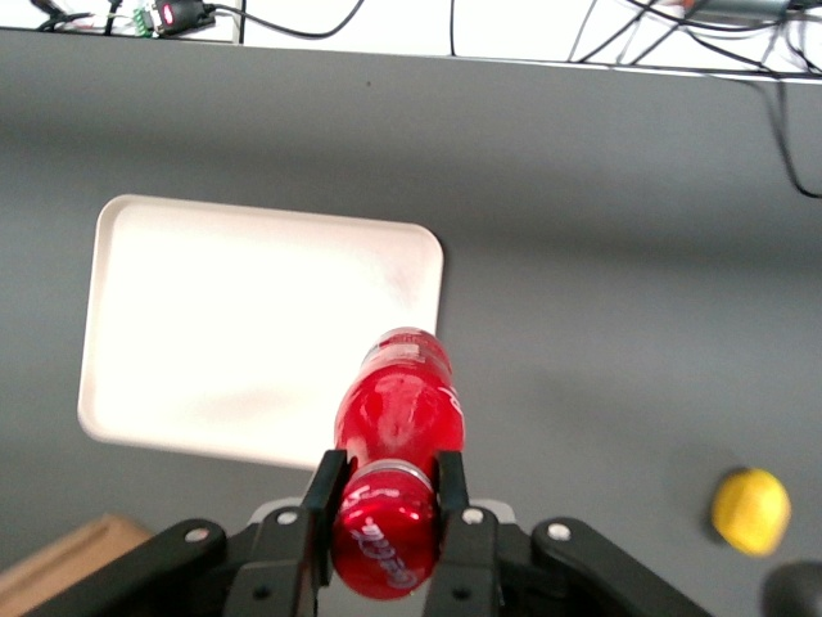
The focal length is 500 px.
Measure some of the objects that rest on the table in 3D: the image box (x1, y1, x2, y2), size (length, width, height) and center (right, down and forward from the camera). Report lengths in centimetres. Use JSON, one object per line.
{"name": "yellow object", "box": [712, 469, 791, 557], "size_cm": [7.9, 5.3, 4.1], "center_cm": [34.3, 20.1, 49.2]}

